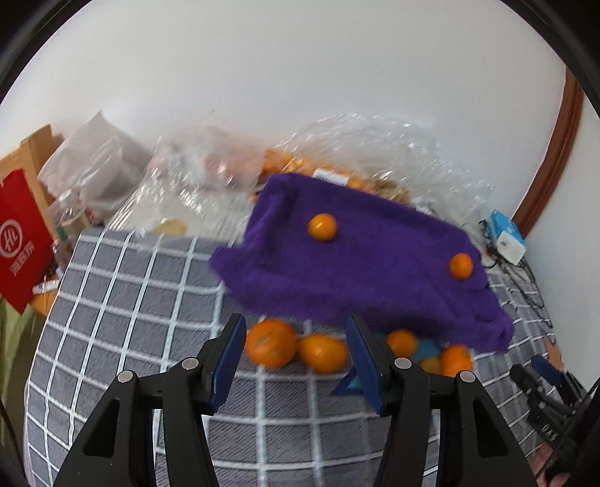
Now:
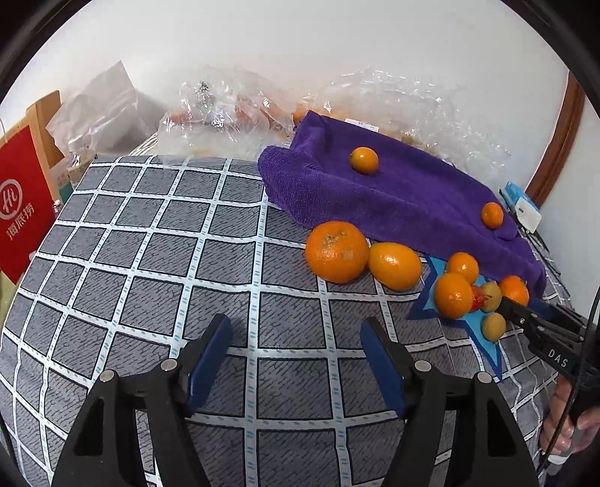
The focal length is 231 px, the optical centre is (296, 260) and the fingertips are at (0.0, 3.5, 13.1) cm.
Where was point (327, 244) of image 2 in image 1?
[260, 343]
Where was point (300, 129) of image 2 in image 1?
[259, 202]
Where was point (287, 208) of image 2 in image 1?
[237, 298]
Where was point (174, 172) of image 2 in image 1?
[148, 254]
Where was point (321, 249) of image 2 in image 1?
[255, 347]
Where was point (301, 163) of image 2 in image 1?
[243, 265]
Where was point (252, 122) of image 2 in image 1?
[221, 183]
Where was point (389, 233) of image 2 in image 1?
[327, 317]
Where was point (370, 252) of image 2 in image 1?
[299, 344]
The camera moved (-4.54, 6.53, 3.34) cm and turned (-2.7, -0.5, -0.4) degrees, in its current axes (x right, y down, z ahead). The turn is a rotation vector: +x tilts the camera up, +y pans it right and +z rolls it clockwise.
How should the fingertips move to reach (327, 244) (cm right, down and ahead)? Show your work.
Match in image 1: (260, 343)
Lens distortion: small
Without the rotation = (260, 343) rotated by (2.7, 0.5, 0.4) degrees = (262, 331)
Parallax in y = 331 - 244 = 87 px
Pixels from centre = 331 - 260 = 71 px
Depth = (focal length * move down - pixels from centre * move ahead) / parallax = (231 * 6.53 - 71 * 3.34) / 87 = (1508.43 - 237.14) / 87 = 1271.29 / 87 = 14.6 cm
Right of the camera = (x - centre x) * depth / focal length = (327 - 296) * 14.6 / 231 = 2.0 cm
Down from the camera = (y - centre y) * depth / focal length = (244 - 260) * 14.6 / 231 = -1.0 cm
From the fingertips = (right, down, depth) - fingertips = (2.0, -1.0, 14.6) - (0.0, 3.5, 13.1) = (2.0, -4.5, 1.5) cm
Between the fingers? no
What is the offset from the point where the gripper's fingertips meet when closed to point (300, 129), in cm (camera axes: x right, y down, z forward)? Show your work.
Match in image 1: (259, 202)
Lens distortion: too large to triangulate
Depth: about 23.1 cm
Right of the camera: about 0.5 cm
Down from the camera: about -14.8 cm
From the fingertips = (right, down, depth) - fingertips = (0.5, -14.8, 23.1) - (0.0, 3.5, 13.1) = (0.5, -18.3, 10.0) cm
Between the fingers? no
